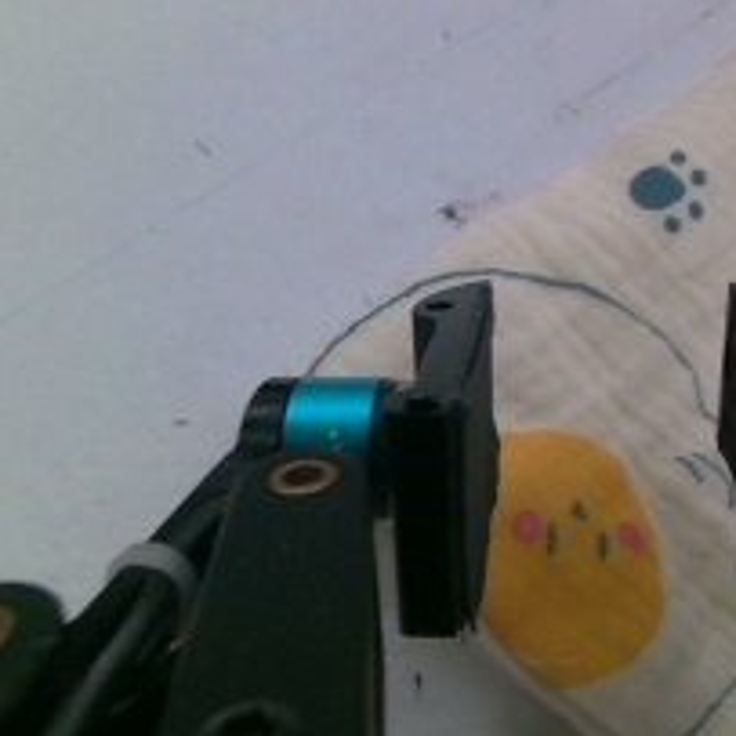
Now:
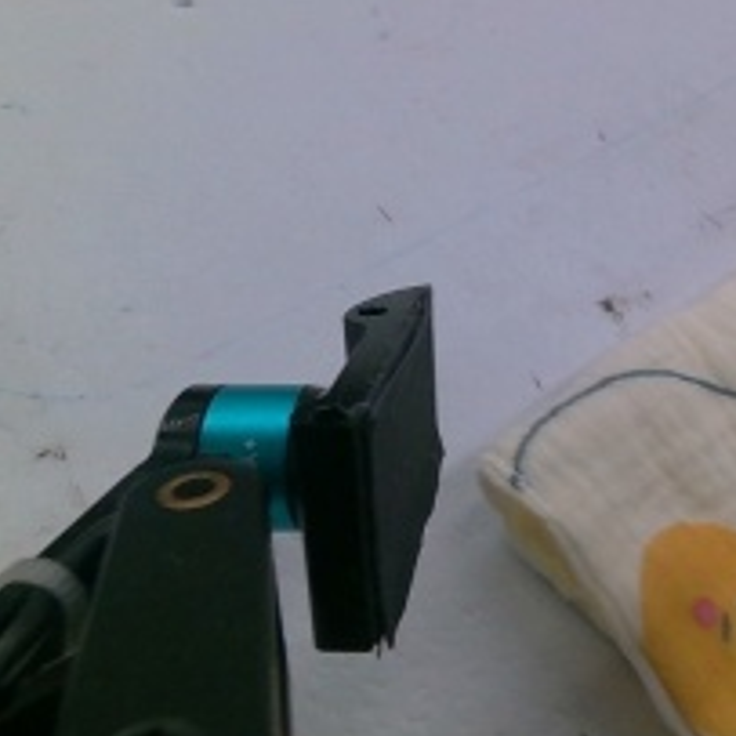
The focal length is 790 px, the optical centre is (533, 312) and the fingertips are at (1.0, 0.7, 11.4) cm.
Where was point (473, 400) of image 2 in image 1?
[297, 330]
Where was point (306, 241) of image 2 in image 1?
[113, 187]
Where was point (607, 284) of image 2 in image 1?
[449, 190]
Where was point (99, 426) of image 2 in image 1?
out of view
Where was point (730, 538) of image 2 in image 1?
[566, 443]
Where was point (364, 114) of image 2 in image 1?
[180, 45]
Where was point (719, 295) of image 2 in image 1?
[559, 181]
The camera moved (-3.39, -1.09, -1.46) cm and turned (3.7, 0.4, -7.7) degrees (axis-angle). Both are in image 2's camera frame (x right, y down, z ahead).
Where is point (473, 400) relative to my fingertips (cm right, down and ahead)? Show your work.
Match in image 1: (297, 330)
Lens distortion: small
Corrected for the turn = (297, 330) rotated by (-3.7, -0.4, 7.7) degrees = (287, 349)
Parallax in x = 287 - 473 = -186 px
Pixels from centre = 287 - 533 = -246 px
Depth = (focal length * move right - pixels from centre * move ahead) / parallax = (790 * (-3.39) - (-246) * (-1.46)) / (-186) = (-2678.1 - 359.16) / (-186) = -3037.26 / (-186) = 16.3 cm
Right of the camera = (x - centre x) * depth / focal length = (473 - 533) * 16.3 / 790 = -1.2 cm
Down from the camera = (y - centre y) * depth / focal length = (400 - 312) * 16.3 / 790 = 1.8 cm
From the fingertips = (right, down, depth) - fingertips = (-1.2, 1.8, 16.3) - (1.0, 0.7, 11.4) = (-2.2, 1.1, 4.9) cm
Would the fingertips close on that exact spot? no
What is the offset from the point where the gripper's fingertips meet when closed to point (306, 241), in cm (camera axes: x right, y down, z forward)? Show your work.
Match in image 1: (113, 187)
Lens distortion: small
Corrected for the turn = (113, 187) rotated by (-3.7, -0.4, 7.7) degrees = (127, 183)
Parallax in x = 127 - 306 = -179 px
Pixels from centre = 127 - 533 = -406 px
Depth = (focal length * move right - pixels from centre * move ahead) / parallax = (790 * (-3.39) - (-406) * (-1.46)) / (-179) = (-2678.1 - 592.76) / (-179) = -3270.86 / (-179) = 18.3 cm
Right of the camera = (x - centre x) * depth / focal length = (306 - 533) * 18.3 / 790 = -5.3 cm
Down from the camera = (y - centre y) * depth / focal length = (241 - 312) * 18.3 / 790 = -1.6 cm
From the fingertips = (right, down, depth) - fingertips = (-5.3, -1.6, 18.3) - (1.0, 0.7, 11.4) = (-6.3, -2.3, 6.9) cm
Would the fingertips close on that exact spot? no
